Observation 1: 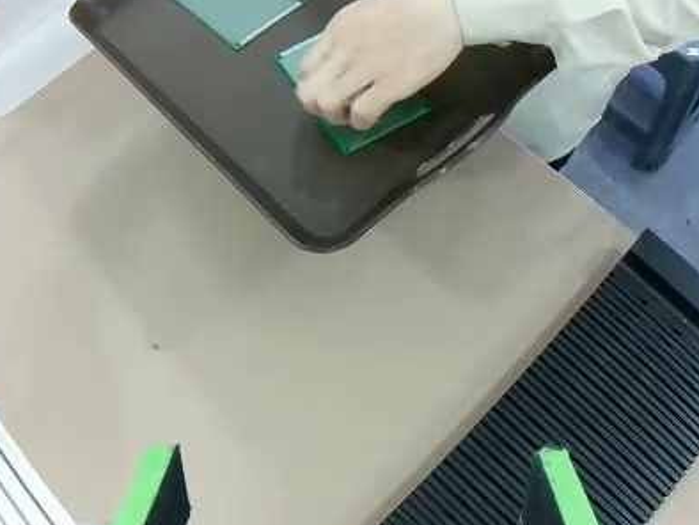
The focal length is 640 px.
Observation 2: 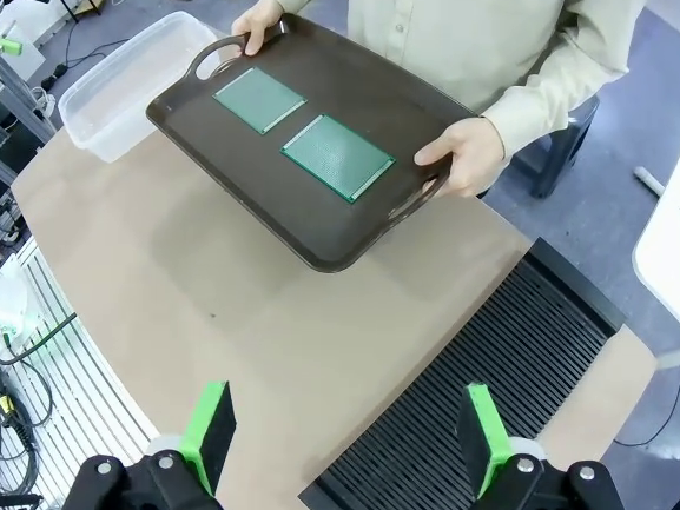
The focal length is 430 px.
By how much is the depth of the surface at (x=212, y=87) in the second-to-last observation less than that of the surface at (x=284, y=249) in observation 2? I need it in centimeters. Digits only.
9.1
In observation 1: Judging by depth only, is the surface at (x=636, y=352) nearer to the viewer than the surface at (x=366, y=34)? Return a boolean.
False
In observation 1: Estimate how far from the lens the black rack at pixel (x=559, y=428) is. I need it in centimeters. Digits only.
53.4
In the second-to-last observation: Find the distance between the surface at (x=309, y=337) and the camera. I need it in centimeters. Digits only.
60.0
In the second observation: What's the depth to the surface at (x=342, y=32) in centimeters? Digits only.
191.7
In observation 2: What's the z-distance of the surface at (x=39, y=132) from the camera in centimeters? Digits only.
152.3
